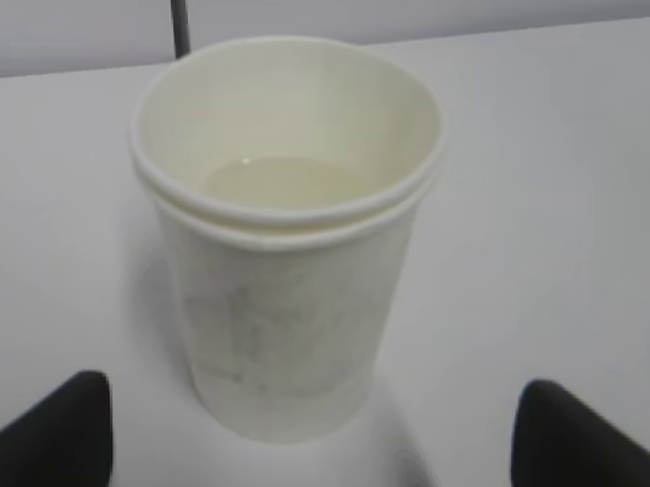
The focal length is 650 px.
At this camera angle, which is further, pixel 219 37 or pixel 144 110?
pixel 219 37

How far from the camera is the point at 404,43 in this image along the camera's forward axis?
37.6 centimetres

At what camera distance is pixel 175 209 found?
0.380ft

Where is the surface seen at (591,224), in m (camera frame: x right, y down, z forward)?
(0.100, -0.007, 0.249)

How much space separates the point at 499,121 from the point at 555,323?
0.13 metres

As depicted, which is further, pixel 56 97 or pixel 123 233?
pixel 56 97

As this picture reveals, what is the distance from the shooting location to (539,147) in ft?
0.96

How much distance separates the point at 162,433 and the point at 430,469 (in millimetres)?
69

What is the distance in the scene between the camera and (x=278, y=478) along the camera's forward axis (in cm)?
16.0

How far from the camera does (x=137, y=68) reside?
0.33 metres

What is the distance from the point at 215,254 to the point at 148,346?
8.4cm

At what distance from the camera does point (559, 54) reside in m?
0.37

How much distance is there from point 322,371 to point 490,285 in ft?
0.31

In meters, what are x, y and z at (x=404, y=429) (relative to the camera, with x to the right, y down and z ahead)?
(0.021, 0.049, 0.173)

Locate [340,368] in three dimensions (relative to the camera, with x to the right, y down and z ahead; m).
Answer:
(0.004, 0.028, 0.149)

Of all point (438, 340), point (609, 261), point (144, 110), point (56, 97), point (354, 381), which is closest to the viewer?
point (144, 110)

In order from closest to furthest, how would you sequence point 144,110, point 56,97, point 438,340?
point 144,110 → point 438,340 → point 56,97

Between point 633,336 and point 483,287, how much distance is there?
4.6 centimetres

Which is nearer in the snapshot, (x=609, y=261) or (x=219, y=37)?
(x=609, y=261)

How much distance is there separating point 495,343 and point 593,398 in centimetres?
3.0

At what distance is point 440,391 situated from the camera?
18.4cm

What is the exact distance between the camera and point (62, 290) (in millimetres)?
206

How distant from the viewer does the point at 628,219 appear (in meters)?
0.25
